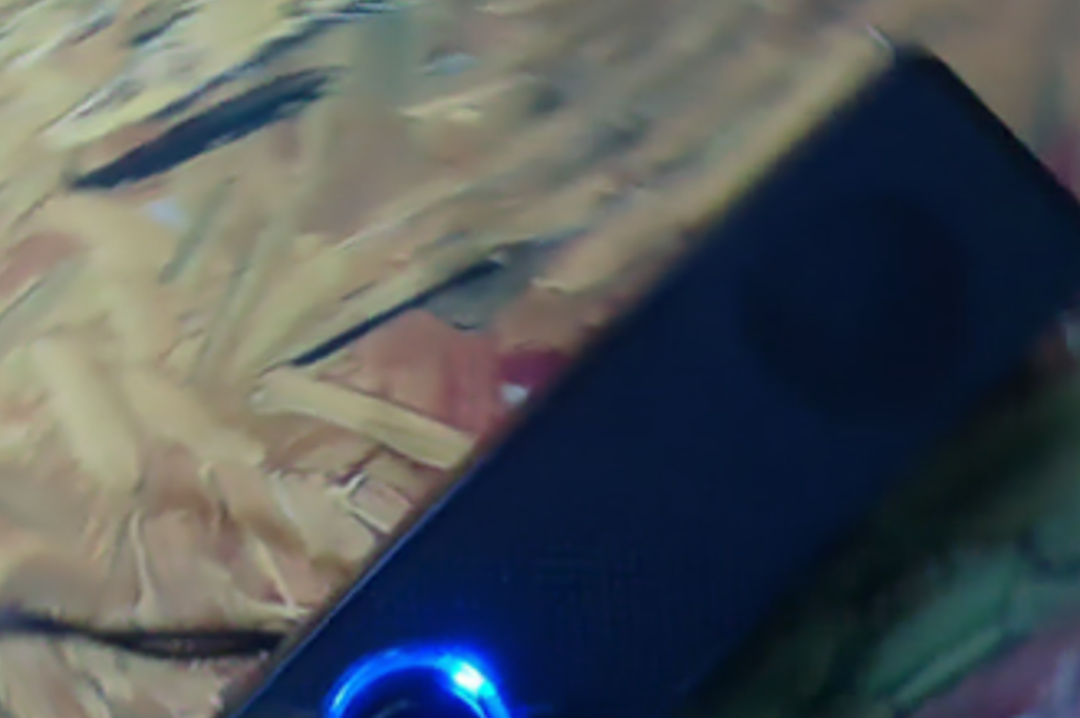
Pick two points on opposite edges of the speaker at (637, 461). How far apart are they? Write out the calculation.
True size ≈ 5.6 cm
Edge pixels: (558, 382), (777, 601)
Apparent size = √((777 - 558)² + (601 - 382)²) = 310 px
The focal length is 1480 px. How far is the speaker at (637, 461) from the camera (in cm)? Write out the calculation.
Depth = focal length · true size / apparent size = 1480 · 5.6 / 310 = 26.7 cm
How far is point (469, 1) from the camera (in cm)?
33.7
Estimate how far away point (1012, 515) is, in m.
0.326
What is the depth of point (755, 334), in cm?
27.2
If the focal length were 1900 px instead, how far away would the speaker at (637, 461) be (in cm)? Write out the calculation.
Depth = focal length · true size / apparent size = 1900 · 5.6 / 310 = 34.3 cm
